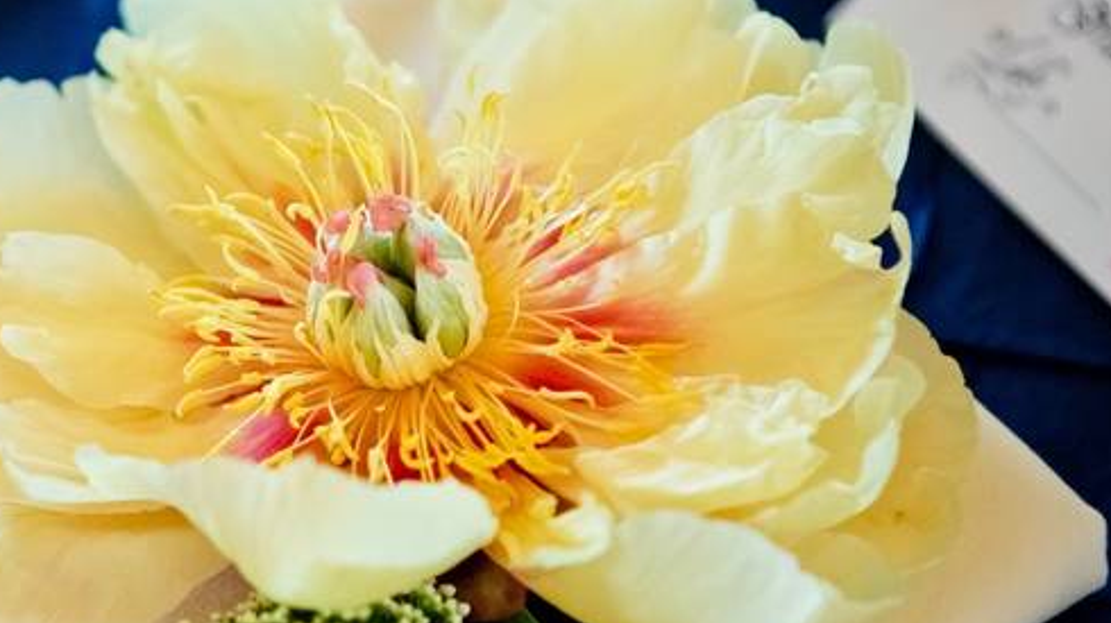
Question: Give me the range from the camera to the peony petal near (307, 522). (Unit: mm) Format: JSON
Answer: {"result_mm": 347}

